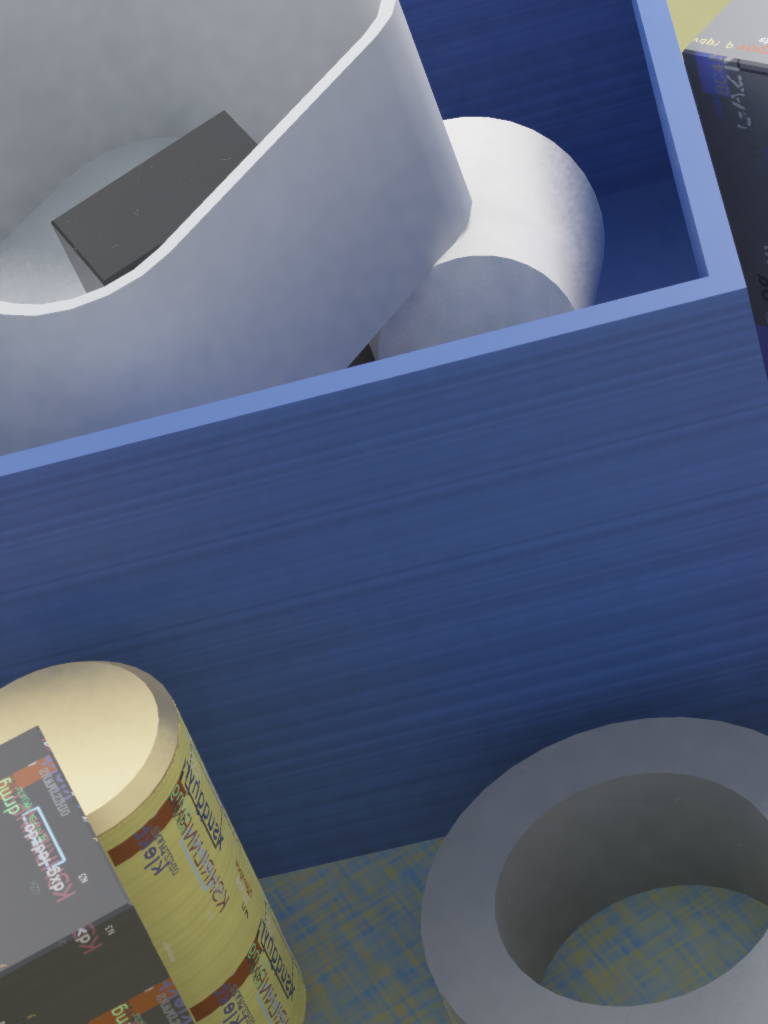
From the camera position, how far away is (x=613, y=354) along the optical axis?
653 millimetres

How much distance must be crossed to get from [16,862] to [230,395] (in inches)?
7.48

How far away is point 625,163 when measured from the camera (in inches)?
37.98

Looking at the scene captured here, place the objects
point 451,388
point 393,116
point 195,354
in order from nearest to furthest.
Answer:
1. point 451,388
2. point 195,354
3. point 393,116

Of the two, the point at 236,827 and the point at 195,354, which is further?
the point at 236,827

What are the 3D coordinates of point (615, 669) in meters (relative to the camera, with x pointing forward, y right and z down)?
(0.726, 0.064, 0.044)

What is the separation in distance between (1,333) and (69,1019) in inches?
8.41

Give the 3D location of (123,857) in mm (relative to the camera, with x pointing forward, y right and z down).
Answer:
(645, -64, 85)

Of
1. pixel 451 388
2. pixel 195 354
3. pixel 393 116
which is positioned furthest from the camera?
pixel 393 116

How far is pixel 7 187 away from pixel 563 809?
11.85 inches

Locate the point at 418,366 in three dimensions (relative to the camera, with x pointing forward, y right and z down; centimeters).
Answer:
(65.4, 0.9, -3.6)

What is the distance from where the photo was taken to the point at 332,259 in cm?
74.0

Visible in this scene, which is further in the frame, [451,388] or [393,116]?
[393,116]

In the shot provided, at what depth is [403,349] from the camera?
78.8 cm

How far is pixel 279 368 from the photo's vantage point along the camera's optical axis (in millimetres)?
730

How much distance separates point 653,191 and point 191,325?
0.315m

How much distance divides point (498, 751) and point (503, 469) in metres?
0.105

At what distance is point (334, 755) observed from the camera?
0.741 metres

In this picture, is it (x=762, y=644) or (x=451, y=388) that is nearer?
(x=451, y=388)

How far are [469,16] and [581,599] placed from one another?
0.292m

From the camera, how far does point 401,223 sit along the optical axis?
0.762 m

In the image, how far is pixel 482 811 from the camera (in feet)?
2.312

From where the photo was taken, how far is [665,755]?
70.2 centimetres
